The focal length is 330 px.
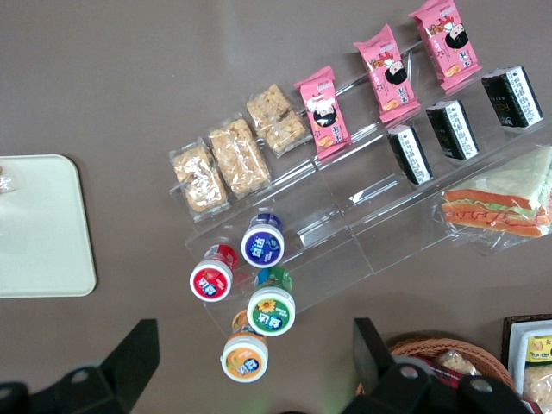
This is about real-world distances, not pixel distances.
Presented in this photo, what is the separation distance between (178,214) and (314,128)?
284mm

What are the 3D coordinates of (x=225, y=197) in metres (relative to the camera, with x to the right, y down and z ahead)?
(-0.087, -0.017, 0.532)

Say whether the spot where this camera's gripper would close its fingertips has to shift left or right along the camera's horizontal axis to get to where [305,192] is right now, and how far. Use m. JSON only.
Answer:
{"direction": "right", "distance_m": 0.054}

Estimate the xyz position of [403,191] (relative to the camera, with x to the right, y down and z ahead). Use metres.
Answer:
(0.212, -0.028, 0.570)

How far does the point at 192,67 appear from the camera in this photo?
21.14 inches

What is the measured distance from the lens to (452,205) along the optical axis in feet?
1.342

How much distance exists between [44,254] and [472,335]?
82.5 centimetres

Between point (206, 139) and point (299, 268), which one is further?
point (299, 268)

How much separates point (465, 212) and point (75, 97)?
61.8 cm

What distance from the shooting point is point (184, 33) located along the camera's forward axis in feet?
1.725

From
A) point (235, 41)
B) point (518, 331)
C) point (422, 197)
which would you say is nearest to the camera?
point (235, 41)

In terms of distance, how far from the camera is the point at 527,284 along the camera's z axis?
23.81 inches

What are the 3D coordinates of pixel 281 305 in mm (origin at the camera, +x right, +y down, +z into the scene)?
(2, 111, 374)

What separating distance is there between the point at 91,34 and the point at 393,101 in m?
0.488

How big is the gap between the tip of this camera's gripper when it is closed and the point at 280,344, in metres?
0.537

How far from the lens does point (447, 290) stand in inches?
24.10

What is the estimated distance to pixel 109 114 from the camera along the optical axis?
0.558m

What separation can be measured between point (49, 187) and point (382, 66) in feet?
1.940

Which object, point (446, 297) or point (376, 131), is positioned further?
point (446, 297)

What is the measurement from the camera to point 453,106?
1.327ft

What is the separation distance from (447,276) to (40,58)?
796mm

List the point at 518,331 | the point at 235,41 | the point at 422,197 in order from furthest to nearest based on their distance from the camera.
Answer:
the point at 518,331, the point at 422,197, the point at 235,41

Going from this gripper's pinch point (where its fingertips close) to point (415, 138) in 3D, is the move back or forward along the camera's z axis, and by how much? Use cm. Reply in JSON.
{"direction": "forward", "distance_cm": 26.1}

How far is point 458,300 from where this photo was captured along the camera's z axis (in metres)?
0.616

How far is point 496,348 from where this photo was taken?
2.087 ft

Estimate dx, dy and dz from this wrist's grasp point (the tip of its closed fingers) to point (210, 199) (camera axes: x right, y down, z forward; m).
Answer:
(-0.102, -0.066, 0.376)

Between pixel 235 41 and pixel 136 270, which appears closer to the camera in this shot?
pixel 235 41
